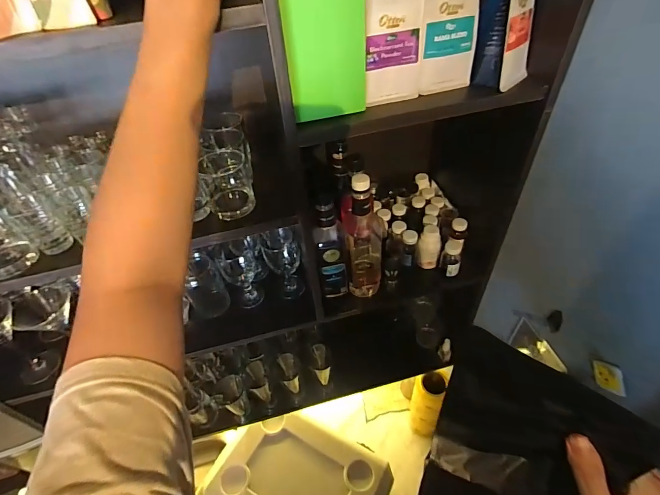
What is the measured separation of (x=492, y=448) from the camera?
0.331m

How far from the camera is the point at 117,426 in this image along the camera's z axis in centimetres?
22.2

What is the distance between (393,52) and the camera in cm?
44.9

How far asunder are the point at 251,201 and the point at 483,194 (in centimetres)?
50.1

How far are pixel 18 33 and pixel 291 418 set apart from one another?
1.009 m

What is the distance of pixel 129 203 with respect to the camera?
262 millimetres

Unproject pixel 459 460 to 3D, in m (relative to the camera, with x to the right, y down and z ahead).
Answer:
(0.127, 0.209, 0.341)

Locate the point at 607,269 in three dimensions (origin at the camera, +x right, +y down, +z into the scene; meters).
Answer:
(0.399, 0.031, 0.500)

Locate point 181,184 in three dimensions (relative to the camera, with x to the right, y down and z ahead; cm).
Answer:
(-12.4, -5.3, 29.0)

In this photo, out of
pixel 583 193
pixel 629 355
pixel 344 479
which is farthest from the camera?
pixel 344 479

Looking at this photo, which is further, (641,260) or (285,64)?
(641,260)

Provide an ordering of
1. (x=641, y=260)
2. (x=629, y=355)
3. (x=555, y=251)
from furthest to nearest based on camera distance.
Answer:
(x=555, y=251) > (x=629, y=355) > (x=641, y=260)

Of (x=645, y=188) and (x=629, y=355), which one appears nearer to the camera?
(x=645, y=188)

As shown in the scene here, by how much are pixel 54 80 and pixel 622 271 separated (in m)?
0.945

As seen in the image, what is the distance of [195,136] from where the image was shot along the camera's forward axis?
30.6cm

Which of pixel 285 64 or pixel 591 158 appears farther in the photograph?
pixel 591 158

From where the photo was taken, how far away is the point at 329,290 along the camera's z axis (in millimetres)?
691

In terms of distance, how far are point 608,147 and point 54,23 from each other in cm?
67.7

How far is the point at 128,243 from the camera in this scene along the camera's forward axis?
26.8 centimetres

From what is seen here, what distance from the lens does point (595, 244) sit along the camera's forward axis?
0.518 metres

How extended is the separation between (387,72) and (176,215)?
33.8 cm

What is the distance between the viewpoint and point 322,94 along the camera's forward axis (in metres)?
0.435

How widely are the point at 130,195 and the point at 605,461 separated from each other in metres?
0.426
